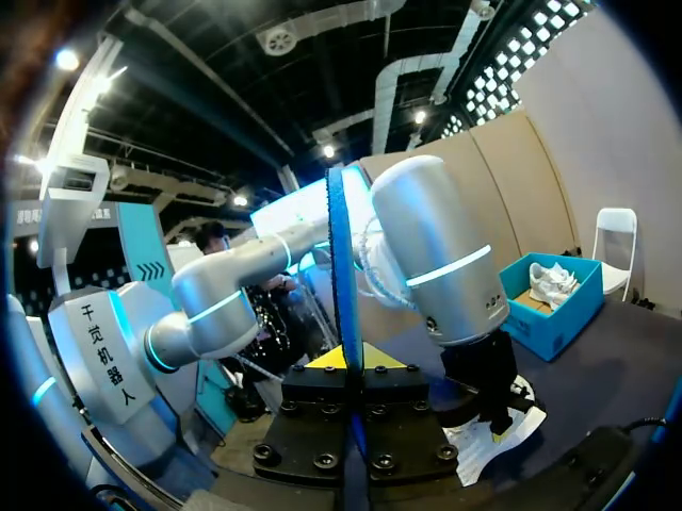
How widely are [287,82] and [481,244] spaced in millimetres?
4429

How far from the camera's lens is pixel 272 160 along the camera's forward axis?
459.4 centimetres

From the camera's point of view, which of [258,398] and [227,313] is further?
[258,398]

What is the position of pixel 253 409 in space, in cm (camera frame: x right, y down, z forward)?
(-112.6, 160.7, 186.7)

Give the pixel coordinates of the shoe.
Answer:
(482, 444)

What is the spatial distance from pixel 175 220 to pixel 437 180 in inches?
241.49

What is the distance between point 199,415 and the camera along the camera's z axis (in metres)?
1.458

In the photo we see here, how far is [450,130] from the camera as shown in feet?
16.160

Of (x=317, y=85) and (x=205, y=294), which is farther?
(x=317, y=85)

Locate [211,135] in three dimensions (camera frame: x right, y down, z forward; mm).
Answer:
(-2784, -2429, 3138)

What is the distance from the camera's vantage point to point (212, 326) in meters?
0.313

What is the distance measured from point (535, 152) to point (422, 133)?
4.425m

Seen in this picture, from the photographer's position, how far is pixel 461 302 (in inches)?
7.15

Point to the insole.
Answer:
[338, 267]

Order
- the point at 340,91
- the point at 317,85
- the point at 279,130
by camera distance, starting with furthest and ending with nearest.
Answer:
the point at 279,130 > the point at 340,91 > the point at 317,85

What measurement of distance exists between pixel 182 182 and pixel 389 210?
5.360 metres

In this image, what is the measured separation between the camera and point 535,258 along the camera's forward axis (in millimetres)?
661

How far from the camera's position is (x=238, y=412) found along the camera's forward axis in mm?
1877

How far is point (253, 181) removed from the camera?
521.9cm
